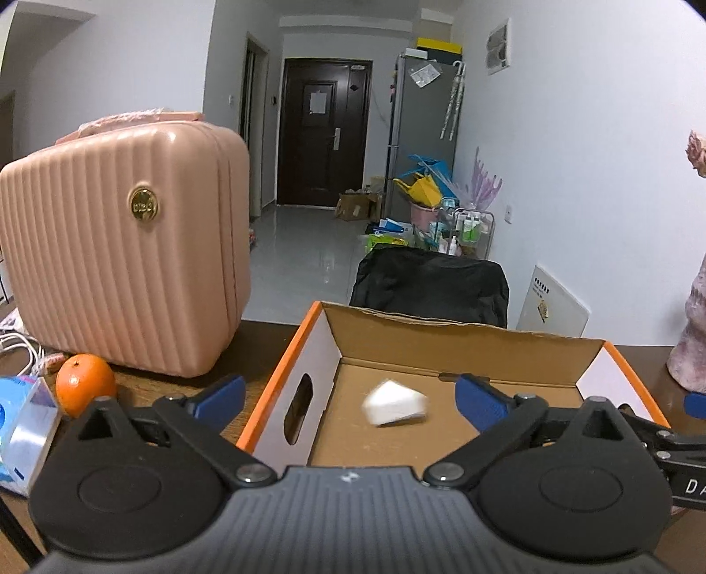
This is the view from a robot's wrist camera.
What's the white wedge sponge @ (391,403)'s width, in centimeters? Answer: Best guess: 6 centimeters.
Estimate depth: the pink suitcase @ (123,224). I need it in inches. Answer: It's about 8 inches away.
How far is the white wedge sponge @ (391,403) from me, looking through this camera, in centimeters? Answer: Somewhere near 27 centimeters.
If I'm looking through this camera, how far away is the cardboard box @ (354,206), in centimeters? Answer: It's roughly 394 centimeters from the lens.
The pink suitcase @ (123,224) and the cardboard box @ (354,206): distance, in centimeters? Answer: Roughly 388 centimeters in a straight line.
